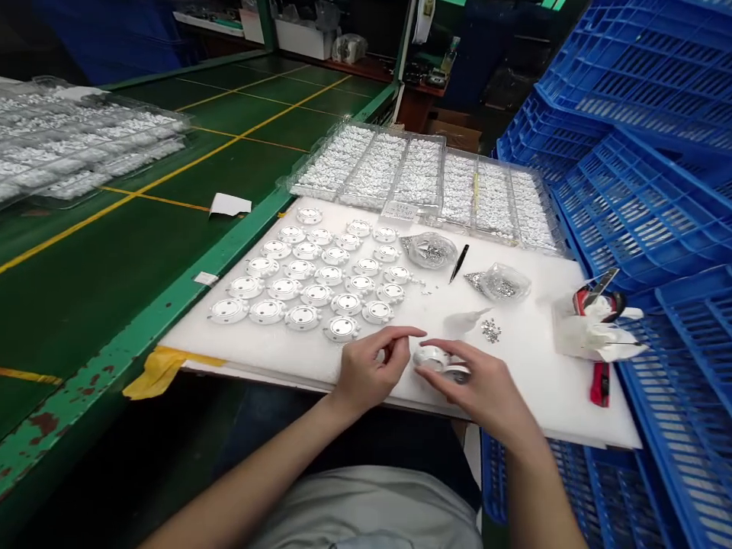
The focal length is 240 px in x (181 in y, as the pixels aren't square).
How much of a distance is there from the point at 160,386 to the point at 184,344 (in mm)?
67

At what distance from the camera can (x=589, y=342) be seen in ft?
0.968

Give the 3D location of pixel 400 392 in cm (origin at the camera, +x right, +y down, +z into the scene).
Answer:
(4.2, 18.5, 28.3)

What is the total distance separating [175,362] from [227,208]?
1.054 ft

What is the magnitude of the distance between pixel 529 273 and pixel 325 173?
50.9 centimetres

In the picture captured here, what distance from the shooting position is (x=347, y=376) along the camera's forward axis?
238 mm

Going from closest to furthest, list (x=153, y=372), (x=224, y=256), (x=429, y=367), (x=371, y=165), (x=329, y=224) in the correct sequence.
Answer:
(x=429, y=367) < (x=153, y=372) < (x=224, y=256) < (x=329, y=224) < (x=371, y=165)

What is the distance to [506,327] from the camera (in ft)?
1.130

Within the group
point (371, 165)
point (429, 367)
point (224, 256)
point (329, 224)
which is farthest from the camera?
point (371, 165)

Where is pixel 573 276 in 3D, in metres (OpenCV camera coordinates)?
(0.406, 0.004, 0.444)

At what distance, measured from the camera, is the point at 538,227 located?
560 millimetres

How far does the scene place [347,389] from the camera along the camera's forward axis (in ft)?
0.784

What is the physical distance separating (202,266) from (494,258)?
48.5cm

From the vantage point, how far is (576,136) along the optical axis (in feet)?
2.208

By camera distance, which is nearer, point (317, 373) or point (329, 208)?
point (317, 373)

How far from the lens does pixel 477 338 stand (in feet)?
1.088

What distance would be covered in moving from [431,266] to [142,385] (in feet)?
1.372

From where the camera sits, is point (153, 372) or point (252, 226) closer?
point (153, 372)

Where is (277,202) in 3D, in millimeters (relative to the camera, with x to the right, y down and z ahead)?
(-168, -183, 483)

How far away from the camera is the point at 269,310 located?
0.307 metres

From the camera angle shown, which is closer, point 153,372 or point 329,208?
point 153,372

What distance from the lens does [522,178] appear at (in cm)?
72.3

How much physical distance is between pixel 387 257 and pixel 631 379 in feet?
1.668
